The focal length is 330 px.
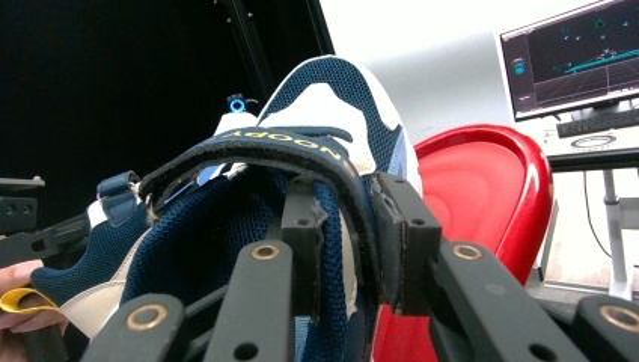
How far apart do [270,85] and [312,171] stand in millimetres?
1473

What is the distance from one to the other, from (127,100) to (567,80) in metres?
1.600

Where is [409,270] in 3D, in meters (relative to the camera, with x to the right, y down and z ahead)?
(0.021, 0.021, 0.077)

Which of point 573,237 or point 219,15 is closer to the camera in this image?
point 219,15

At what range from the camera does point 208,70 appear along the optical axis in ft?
4.342

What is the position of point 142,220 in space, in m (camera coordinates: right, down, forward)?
(-0.122, 0.028, 0.227)

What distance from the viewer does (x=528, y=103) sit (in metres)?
1.317

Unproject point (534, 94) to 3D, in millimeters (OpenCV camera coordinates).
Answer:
(859, -344, 1297)

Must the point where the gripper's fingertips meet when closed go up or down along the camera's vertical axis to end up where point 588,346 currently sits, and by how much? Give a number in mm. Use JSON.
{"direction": "down", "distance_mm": 21}

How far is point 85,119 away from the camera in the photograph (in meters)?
1.009

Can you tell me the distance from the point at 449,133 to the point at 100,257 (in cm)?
27.3

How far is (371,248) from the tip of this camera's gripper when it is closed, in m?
0.025

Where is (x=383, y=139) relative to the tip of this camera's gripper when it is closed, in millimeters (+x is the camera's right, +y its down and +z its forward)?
(21, -26, 41)

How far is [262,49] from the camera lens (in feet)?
4.977

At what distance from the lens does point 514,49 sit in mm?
1275

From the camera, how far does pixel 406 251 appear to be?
7.6 centimetres

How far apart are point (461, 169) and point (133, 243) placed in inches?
9.50

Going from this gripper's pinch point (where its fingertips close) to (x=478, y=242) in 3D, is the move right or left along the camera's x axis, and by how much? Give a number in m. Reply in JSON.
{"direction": "right", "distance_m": 0.089}

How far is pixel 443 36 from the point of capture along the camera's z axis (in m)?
1.407

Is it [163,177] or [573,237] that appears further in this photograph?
[573,237]

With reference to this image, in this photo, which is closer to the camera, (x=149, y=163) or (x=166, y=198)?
(x=166, y=198)

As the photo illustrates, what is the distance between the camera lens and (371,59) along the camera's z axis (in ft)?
5.298

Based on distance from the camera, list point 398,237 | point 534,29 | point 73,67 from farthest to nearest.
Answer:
point 534,29, point 73,67, point 398,237

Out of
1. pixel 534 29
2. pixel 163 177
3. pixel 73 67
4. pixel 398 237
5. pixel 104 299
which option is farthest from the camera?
pixel 534 29

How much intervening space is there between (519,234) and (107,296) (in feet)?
0.852

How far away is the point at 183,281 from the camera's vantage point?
10.8 cm

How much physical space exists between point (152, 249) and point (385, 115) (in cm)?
11.6
